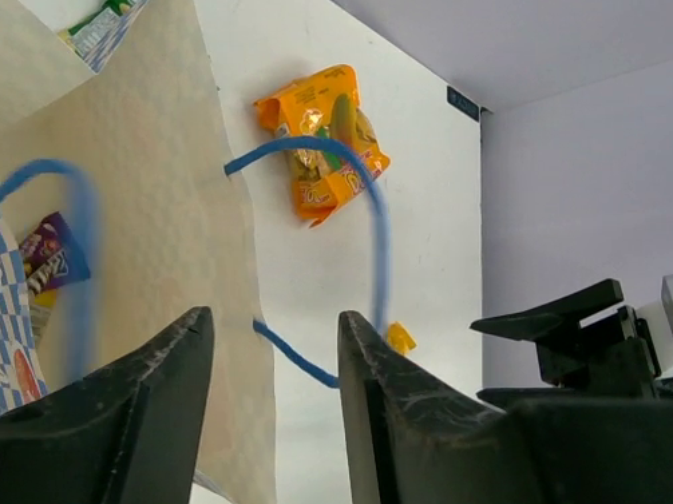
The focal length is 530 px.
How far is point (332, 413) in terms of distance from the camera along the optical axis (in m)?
0.66

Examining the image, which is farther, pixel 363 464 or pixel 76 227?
pixel 76 227

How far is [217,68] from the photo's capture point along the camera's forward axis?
58.0 centimetres

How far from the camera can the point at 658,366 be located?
0.43m

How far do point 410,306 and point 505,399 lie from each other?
34.5cm

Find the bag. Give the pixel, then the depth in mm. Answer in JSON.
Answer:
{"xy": [163, 203], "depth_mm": 295}

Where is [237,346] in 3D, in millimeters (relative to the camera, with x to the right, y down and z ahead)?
(-50, 48, 259)

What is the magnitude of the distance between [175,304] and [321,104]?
373mm

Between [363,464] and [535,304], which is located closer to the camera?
[363,464]

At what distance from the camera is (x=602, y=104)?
92.8 cm

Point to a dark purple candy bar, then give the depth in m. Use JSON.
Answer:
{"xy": [48, 254], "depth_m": 0.400}

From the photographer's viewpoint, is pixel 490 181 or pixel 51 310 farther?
pixel 490 181

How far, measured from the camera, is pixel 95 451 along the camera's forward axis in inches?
2.39

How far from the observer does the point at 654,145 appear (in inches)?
33.95

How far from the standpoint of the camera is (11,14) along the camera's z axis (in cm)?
18.5

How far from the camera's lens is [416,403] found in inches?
3.19

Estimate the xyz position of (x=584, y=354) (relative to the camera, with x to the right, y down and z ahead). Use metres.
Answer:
(0.215, 0.090, 0.473)

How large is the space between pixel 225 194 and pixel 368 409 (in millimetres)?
191

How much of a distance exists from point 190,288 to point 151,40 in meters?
0.13
